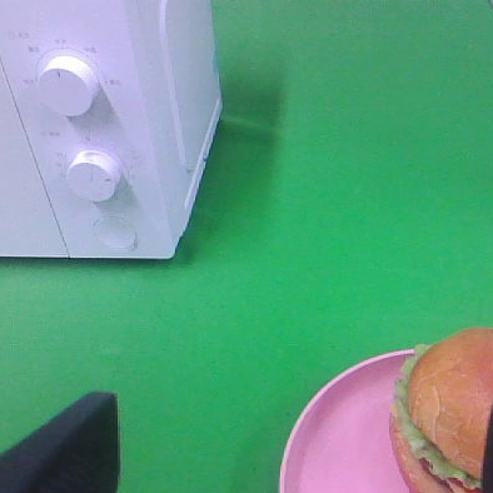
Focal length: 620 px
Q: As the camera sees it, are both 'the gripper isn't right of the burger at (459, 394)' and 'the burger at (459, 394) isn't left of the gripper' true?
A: yes
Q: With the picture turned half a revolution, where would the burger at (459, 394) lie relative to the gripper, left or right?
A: left
